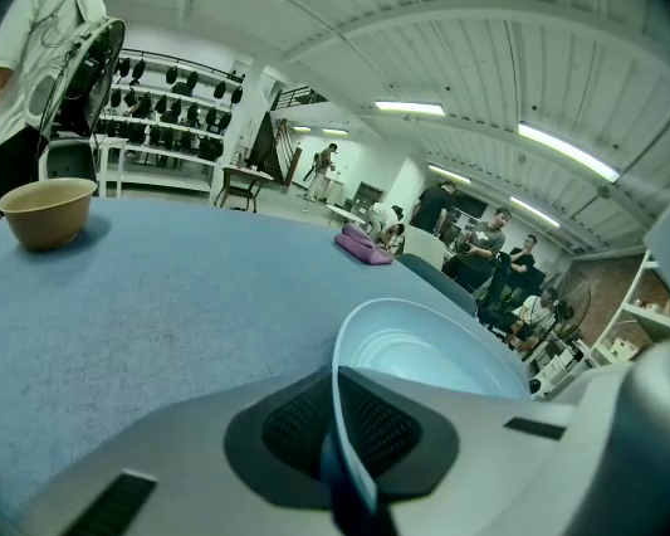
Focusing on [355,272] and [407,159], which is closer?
[355,272]

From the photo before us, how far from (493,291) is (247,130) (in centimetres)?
556.6

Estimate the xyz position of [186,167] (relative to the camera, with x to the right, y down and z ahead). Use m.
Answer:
(-2.571, -1.767, 2.587)

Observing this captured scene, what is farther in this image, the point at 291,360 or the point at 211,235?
the point at 211,235

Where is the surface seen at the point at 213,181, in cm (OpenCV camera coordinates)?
(-188.8, -135.6, 251.4)

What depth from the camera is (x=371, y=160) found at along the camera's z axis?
417.4 centimetres

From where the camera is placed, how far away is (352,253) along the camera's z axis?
0.408 m

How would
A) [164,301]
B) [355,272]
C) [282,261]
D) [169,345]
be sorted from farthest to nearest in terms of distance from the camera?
[355,272] > [282,261] > [164,301] > [169,345]

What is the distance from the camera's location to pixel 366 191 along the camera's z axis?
4348 mm

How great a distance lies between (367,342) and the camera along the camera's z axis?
0.516ft

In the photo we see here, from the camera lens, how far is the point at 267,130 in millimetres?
4113

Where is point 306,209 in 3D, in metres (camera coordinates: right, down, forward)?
(-0.656, -1.341, 4.216)

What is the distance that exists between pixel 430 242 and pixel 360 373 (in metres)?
1.179

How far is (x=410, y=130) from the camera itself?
330.2cm

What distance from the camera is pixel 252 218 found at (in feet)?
1.152

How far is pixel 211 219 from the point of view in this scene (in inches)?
10.69

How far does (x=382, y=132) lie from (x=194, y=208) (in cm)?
492.0

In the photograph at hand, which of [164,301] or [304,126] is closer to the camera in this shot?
[164,301]

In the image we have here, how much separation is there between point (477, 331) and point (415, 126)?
414.3 cm

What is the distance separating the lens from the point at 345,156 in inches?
177.27

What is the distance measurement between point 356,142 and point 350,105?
1.150m

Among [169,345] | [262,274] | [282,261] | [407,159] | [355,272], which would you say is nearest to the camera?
[169,345]

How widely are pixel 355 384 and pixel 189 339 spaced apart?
0.111m
